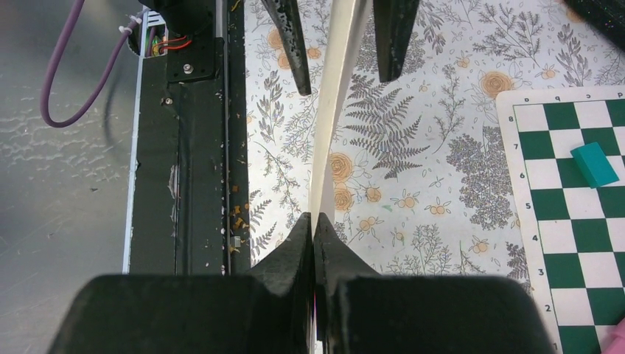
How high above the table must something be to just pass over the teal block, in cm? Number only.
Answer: 1.5
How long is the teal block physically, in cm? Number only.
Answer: 4.9
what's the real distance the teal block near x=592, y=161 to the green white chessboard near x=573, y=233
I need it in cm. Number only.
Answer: 8.7
